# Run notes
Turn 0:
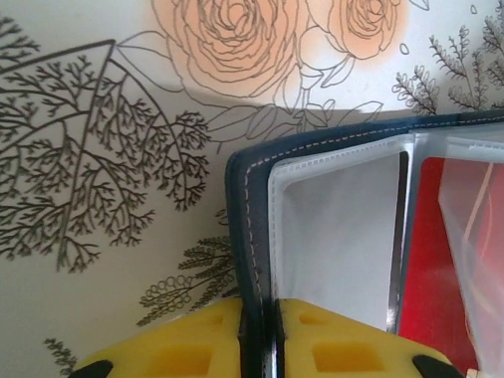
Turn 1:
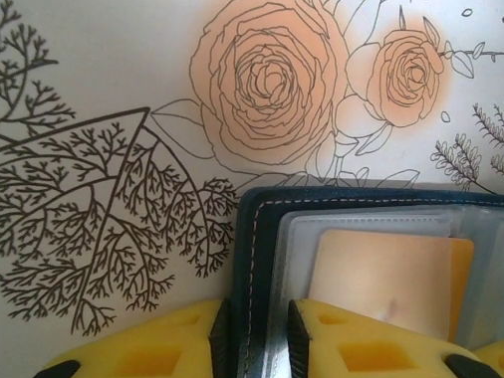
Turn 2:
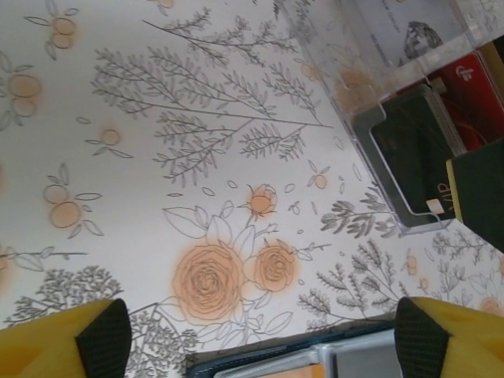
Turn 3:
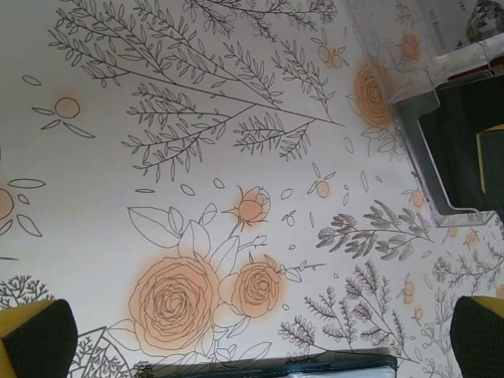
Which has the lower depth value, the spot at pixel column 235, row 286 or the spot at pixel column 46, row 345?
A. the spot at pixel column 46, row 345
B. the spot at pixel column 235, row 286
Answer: A
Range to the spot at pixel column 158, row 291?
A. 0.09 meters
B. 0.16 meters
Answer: B
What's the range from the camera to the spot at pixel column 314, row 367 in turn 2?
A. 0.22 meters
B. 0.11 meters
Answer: A
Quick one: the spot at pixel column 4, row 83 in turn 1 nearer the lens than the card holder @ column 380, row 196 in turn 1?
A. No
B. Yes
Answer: B
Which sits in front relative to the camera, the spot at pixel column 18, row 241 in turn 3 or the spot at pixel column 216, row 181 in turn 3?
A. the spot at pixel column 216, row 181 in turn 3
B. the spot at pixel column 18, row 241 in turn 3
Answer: B
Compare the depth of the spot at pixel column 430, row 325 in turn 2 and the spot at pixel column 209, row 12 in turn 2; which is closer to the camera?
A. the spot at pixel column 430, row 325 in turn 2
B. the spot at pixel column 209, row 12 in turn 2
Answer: A
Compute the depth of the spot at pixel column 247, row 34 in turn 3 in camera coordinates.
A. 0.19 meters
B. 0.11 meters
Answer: A
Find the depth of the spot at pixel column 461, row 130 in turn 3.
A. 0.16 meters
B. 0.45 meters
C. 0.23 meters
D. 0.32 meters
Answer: C
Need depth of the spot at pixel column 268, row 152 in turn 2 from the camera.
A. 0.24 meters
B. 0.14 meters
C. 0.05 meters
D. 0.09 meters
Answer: A
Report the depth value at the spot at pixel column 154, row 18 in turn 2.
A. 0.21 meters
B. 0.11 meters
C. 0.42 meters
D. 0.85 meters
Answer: A
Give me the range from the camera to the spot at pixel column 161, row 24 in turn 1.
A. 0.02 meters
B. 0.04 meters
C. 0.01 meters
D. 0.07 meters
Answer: D
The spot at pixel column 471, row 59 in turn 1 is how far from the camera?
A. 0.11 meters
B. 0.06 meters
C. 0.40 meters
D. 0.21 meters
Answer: A
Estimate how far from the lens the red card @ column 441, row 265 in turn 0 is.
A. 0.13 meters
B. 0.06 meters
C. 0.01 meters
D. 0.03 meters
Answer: A
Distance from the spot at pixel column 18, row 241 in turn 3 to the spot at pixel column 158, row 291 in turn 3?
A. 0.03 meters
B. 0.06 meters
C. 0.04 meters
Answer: B
